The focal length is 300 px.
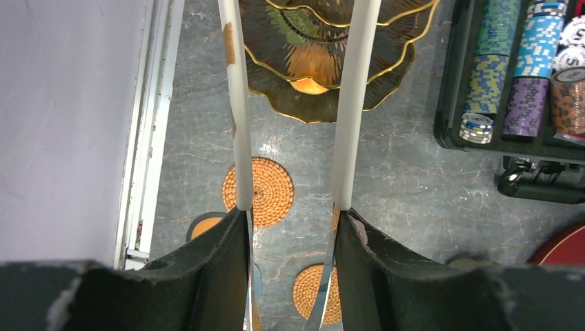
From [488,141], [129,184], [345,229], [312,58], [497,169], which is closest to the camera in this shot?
[345,229]

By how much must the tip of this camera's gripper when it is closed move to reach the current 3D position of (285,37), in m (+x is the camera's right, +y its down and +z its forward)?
(-0.009, -0.143, 0.137)

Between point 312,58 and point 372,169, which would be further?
point 372,169

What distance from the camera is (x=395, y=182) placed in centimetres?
43.9

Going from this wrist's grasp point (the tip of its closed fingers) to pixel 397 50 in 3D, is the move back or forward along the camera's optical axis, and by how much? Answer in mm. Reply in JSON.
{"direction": "forward", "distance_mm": 121}

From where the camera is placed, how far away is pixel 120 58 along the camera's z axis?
1.414ft

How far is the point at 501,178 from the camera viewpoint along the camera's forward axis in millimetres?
409

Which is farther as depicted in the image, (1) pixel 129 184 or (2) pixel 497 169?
(1) pixel 129 184

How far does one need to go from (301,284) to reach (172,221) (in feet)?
0.73

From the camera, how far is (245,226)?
0.359 feet

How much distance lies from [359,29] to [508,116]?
355 mm

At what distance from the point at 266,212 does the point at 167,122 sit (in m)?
0.20

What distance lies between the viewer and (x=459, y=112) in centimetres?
37.3

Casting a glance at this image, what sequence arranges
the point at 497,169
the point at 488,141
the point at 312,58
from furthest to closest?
the point at 497,169, the point at 488,141, the point at 312,58

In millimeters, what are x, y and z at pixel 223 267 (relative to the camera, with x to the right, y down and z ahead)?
(-19, 26, 78)

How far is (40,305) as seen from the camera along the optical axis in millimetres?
31

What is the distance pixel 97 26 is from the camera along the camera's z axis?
14.82 inches

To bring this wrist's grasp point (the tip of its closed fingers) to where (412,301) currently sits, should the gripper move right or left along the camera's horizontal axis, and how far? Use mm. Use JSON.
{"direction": "right", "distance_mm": 21}

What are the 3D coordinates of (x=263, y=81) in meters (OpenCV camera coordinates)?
(-0.044, -0.113, 0.397)

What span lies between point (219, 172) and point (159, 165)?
94 millimetres

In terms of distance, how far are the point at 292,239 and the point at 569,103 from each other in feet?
1.27

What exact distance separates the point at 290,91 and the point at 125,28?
0.848 feet

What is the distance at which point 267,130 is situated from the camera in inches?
17.20

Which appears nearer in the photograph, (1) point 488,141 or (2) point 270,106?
(1) point 488,141

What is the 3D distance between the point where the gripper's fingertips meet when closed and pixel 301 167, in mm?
293

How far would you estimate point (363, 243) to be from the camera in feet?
0.28

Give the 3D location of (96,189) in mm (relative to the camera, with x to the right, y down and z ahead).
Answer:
(-301, 35, 443)
